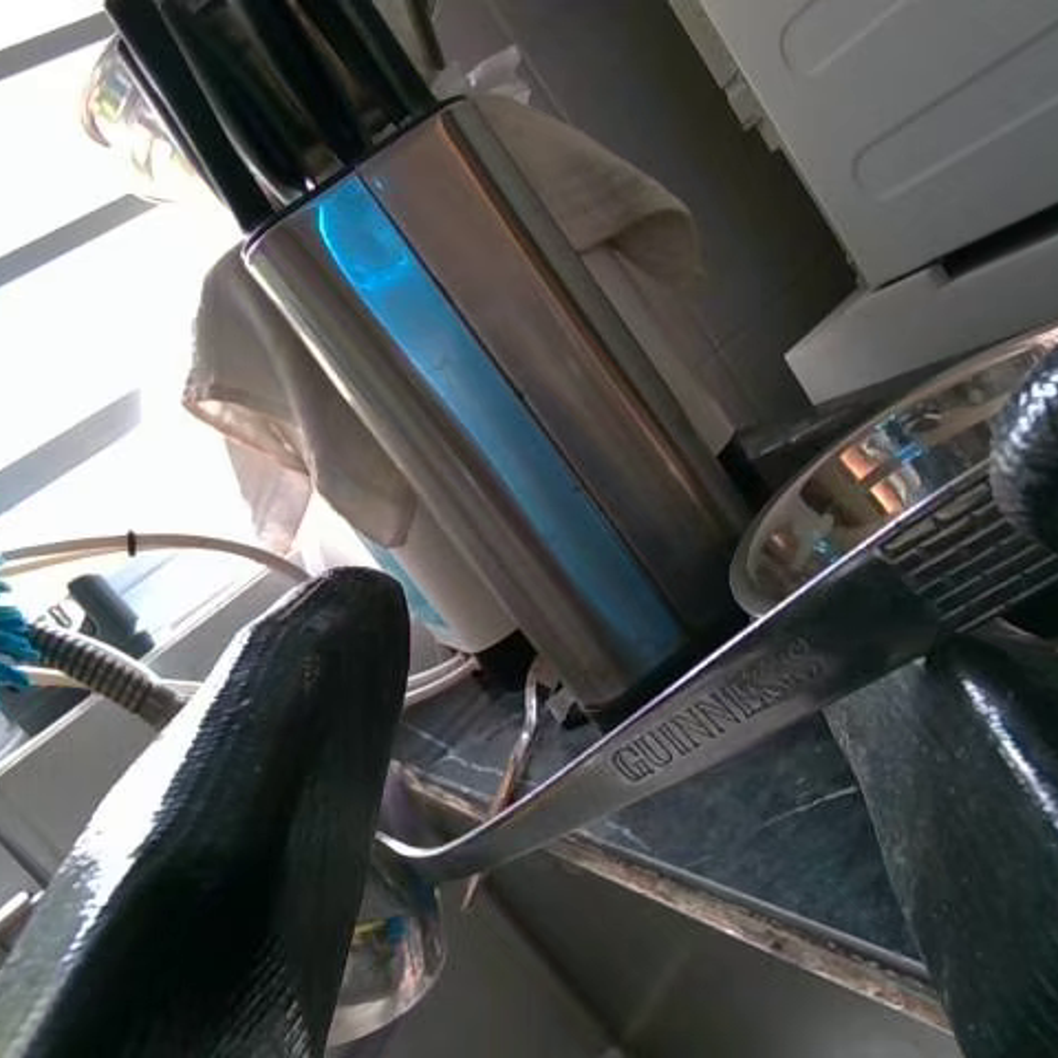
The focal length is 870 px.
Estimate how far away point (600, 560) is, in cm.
34.8
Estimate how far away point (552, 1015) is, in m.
0.518
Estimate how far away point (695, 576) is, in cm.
35.8
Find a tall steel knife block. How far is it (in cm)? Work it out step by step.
Location: (428, 281)
Opposite edges: (417, 489), (633, 340)
Apparent size = sqrt((633 - 417)**2 + (489 - 340)**2) = 262 px
Real size ~ 10.8 cm
Distance = focal length * real size / apparent size = 870 * 10.8 / 262 = 35.9 cm
